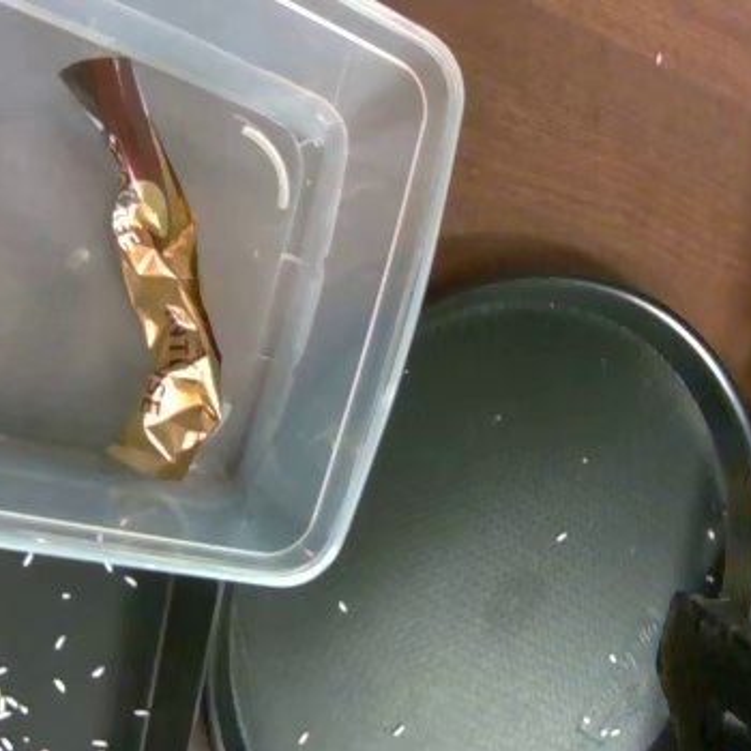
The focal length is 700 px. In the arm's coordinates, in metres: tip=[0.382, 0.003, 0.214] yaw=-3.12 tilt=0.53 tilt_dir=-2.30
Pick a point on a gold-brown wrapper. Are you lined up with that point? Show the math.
Gold-brown wrapper: pixel (177, 419)
Where the gripper would land: (142, 433)
Offset right in the picture ≈ 0.013 m
Offset up in the picture ≈ 0.006 m
Picture right, in the arm's axes = (cos(yaw), sin(yaw)) = (cos(-3.12), sin(-3.12)) = (-1.000, -0.022)
Picture up, in the arm's axes = (-sin(yaw), cos(yaw)) = (0.022, -1.000)
Move = offset right × picture right + offset up × picture up = 0.013 × (-1.000, -0.022) + 0.006 × (0.022, -1.000) = (-0.013, -0.006) m
New position = tip + move = (0.382, 0.003) + (-0.013, -0.006) = (0.369, -0.003) m
Length of the move = √((-0.013)² + (-0.006)²) = 0.014 m
Lined up (within 0.02 m)? 0.014 < 0.02, so yes
